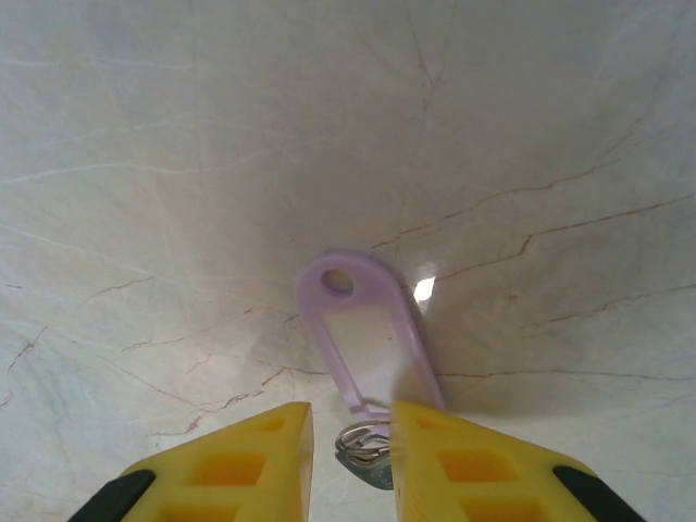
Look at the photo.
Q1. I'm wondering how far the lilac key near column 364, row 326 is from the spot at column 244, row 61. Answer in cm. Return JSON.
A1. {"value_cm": 5}

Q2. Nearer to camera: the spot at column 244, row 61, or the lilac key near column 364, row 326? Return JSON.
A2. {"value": "spot at column 244, row 61"}

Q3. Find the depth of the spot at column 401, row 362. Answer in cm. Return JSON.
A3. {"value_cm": 9}

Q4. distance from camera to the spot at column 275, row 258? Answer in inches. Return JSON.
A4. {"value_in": 3}

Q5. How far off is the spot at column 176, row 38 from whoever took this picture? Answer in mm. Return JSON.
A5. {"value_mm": 65}

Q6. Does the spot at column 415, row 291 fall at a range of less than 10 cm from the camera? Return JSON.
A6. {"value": true}

